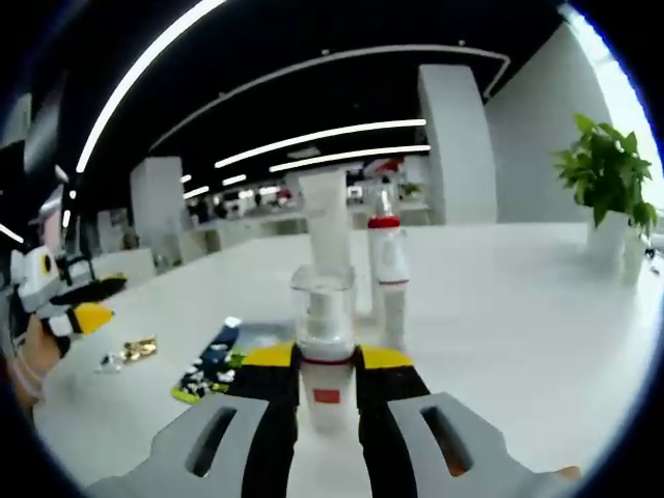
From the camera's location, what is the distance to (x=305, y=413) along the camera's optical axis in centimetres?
14.8

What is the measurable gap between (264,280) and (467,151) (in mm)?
2716

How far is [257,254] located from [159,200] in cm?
406.0

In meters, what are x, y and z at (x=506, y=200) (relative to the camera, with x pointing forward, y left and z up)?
(2.310, -2.504, 0.680)

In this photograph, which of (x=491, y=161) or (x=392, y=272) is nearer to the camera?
(x=392, y=272)

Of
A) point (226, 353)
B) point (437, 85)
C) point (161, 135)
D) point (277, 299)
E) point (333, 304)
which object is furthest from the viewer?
point (161, 135)

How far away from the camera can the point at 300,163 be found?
178.17 inches

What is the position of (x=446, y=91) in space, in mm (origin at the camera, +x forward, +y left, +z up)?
(1894, -1433, 1921)

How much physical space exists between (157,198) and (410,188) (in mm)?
4951

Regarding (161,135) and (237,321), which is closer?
(237,321)

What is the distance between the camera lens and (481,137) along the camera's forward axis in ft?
6.46

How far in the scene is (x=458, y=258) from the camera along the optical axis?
49.7cm

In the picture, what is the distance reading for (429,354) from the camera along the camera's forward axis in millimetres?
203

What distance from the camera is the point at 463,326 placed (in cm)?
23.7

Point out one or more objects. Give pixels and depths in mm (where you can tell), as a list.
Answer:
- red-collared spray bottle (388, 270): 181 mm
- tall white tube (329, 223): 261 mm
- clear-capped white bottle (324, 342)
- plant (607, 176)
- dark sachet (213, 368): 194 mm
- gold foil sachet (134, 351)

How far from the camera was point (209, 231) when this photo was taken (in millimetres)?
3194

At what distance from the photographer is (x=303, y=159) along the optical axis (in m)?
4.49

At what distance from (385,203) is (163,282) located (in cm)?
69.1
